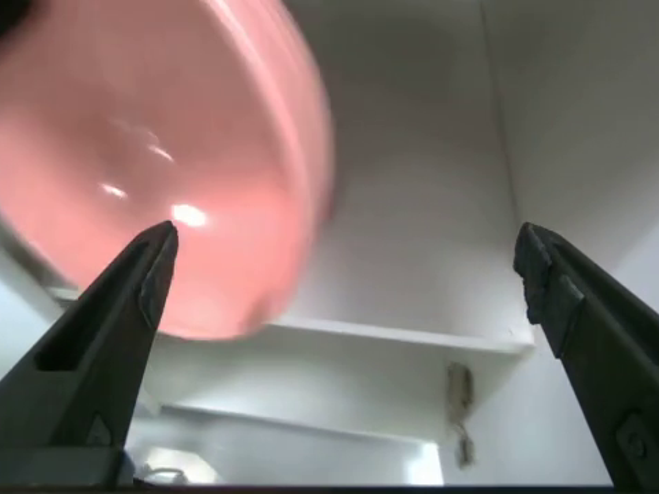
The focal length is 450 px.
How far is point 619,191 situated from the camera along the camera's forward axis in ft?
0.712

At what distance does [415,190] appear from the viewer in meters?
0.370

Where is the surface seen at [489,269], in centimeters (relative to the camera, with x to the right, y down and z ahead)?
(11.8, 1.7, 33.2)

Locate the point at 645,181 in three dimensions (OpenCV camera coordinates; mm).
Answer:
(139, -29, 198)

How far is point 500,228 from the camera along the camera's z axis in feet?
1.144

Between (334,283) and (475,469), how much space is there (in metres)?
0.228

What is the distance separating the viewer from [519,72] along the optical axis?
366 mm

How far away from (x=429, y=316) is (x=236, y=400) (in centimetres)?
33.6

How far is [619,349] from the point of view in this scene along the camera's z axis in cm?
8.3

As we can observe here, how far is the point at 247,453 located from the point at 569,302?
623 millimetres

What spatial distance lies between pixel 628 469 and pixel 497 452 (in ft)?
1.019

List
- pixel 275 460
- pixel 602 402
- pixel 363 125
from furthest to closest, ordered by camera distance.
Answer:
pixel 275 460, pixel 363 125, pixel 602 402

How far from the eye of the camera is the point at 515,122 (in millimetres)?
367

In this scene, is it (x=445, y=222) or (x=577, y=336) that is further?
(x=445, y=222)

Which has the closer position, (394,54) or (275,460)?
(394,54)

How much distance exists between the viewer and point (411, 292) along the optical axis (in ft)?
1.067

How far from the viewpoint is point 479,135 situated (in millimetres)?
397

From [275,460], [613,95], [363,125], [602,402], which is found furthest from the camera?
[275,460]

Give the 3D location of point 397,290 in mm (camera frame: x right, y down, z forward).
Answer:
(49, 31, 327)

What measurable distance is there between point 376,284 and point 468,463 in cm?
21.6

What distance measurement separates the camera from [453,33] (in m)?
0.470

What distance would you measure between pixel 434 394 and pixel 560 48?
1.314 feet

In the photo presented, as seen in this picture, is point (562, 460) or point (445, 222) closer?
point (562, 460)
